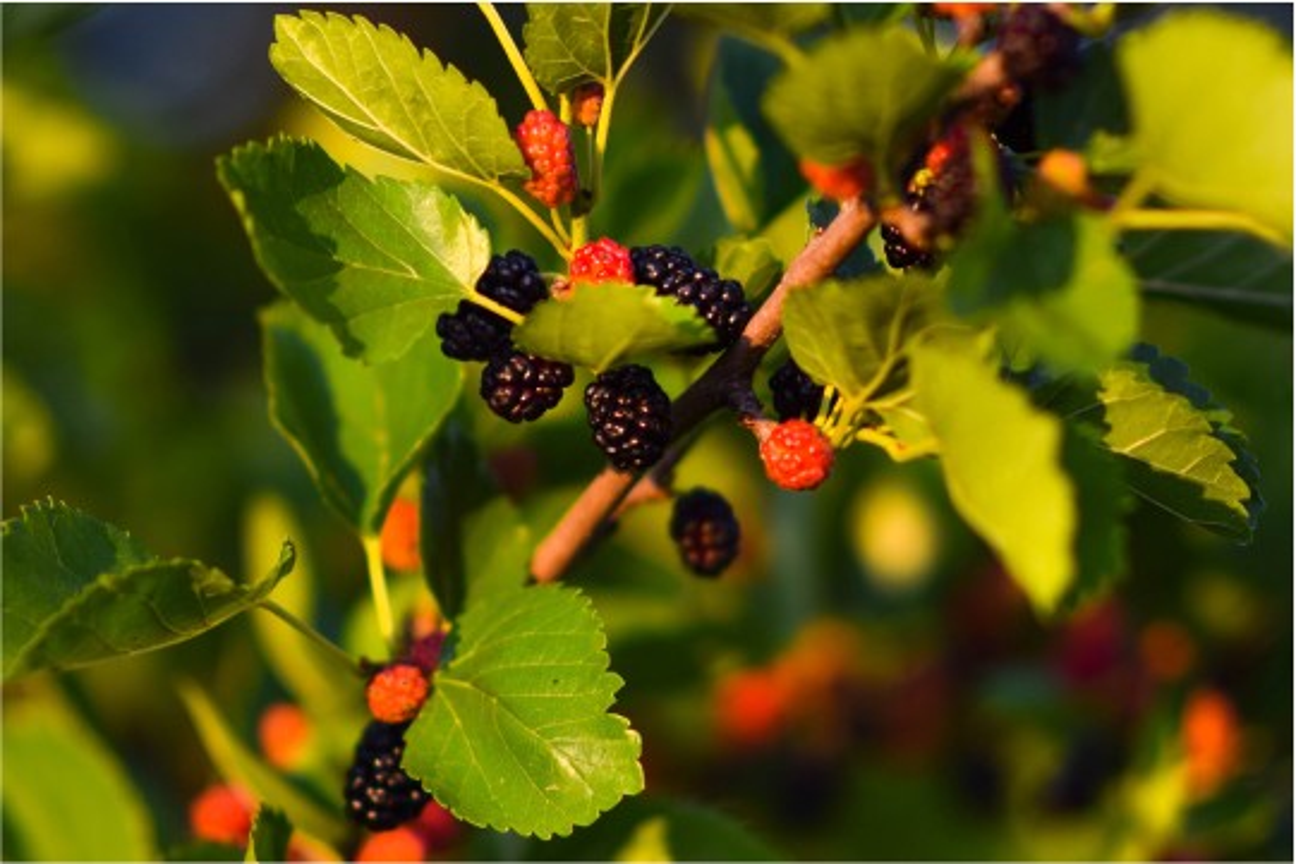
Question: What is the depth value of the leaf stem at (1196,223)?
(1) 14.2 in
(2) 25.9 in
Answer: (1) 14.2 in

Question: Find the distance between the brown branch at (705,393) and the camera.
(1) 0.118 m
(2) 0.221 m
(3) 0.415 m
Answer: (3) 0.415 m

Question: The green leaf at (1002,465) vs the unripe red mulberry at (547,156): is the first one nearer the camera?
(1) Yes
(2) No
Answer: (1) Yes

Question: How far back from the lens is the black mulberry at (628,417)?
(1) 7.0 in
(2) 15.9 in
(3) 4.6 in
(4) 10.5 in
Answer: (2) 15.9 in

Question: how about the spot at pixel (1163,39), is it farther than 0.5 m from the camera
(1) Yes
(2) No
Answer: (2) No

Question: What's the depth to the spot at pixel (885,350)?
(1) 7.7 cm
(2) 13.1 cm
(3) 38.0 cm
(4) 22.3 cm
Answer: (3) 38.0 cm

